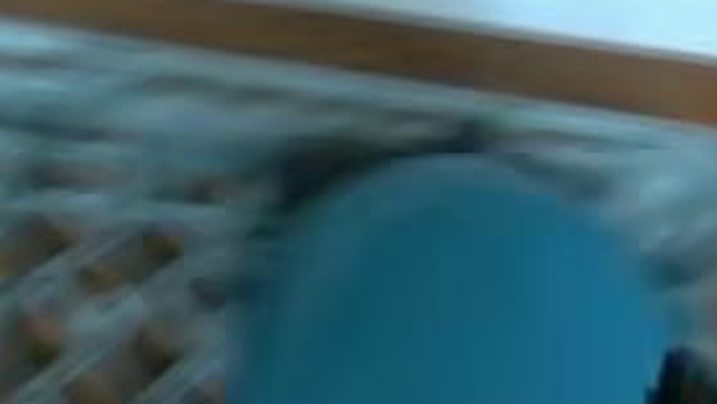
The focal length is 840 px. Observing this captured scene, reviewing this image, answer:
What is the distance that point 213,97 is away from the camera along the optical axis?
36.6 centimetres

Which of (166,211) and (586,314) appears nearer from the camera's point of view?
(586,314)

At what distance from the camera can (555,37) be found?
533 mm

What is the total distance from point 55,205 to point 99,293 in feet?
0.154

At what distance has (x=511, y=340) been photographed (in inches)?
13.94

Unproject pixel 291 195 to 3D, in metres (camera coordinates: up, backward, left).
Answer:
(0.004, -0.407, 0.033)

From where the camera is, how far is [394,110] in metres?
0.390

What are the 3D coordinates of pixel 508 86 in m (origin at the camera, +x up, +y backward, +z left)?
(0.072, -0.520, -0.092)

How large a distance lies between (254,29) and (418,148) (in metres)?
0.138

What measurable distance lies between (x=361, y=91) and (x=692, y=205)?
0.192 metres

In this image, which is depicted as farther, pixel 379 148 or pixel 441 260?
pixel 379 148

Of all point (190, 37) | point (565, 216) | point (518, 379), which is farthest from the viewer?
point (190, 37)

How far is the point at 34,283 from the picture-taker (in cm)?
38.7

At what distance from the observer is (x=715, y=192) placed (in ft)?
1.484

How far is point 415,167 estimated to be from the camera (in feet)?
1.235

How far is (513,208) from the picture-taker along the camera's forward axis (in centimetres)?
37.7

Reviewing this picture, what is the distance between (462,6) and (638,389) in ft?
0.790

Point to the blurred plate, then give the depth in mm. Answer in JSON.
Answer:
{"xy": [477, 343], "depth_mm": 349}
